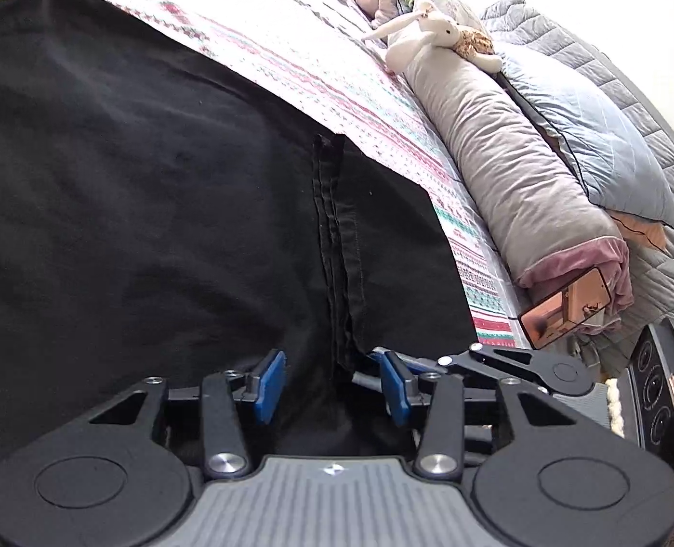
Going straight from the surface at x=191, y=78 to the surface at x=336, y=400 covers 0.231 meters.
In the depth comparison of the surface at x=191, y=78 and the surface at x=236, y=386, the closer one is the surface at x=236, y=386.
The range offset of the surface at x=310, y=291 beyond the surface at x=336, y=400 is 0.031 meters.
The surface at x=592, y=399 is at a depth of 0.153 meters.
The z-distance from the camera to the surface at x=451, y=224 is 0.452 meters.
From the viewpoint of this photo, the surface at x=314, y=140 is 0.287 meters away.
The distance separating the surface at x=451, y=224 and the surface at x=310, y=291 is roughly 0.307 meters.
